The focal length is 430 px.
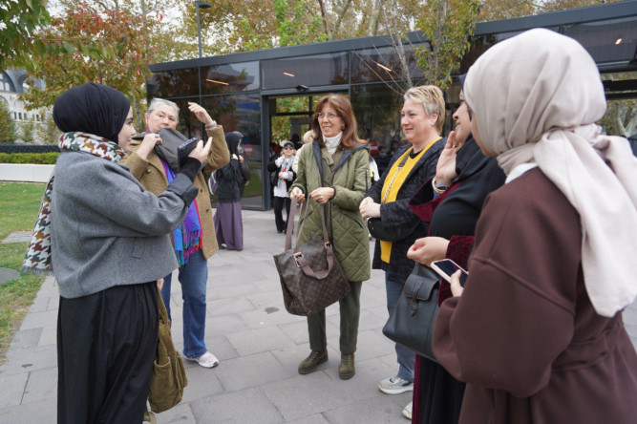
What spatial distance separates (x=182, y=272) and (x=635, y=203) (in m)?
2.77

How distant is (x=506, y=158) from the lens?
41.5 inches

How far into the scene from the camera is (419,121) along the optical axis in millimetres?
2557

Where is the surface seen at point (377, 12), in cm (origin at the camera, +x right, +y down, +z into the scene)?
(203, -681, 1470)

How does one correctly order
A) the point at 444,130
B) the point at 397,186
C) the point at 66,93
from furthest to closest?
the point at 444,130 > the point at 397,186 > the point at 66,93

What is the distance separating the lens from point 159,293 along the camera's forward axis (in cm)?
205

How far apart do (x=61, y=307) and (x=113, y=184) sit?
25.3 inches

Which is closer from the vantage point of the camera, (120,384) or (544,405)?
(544,405)

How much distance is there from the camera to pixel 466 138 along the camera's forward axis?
1.78 m

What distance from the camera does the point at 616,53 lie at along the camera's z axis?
7375 mm

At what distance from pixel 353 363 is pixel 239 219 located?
4.40 metres

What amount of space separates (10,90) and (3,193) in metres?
69.5

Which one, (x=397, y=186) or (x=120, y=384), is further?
(x=397, y=186)

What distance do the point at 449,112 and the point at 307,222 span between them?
21.8ft

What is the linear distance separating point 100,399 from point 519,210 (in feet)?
6.03

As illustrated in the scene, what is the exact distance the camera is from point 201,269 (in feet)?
10.3

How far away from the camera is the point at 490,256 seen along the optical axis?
0.93 meters

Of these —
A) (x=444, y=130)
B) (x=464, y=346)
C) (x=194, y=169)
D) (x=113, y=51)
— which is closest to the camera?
(x=464, y=346)

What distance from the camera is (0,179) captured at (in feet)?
66.9

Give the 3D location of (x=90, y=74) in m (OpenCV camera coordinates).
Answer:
(-4.55, -2.75, 8.55)

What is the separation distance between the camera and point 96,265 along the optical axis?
1777mm

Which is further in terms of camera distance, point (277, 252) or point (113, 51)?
point (277, 252)

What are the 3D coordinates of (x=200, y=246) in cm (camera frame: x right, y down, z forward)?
(-84, 25, 303)
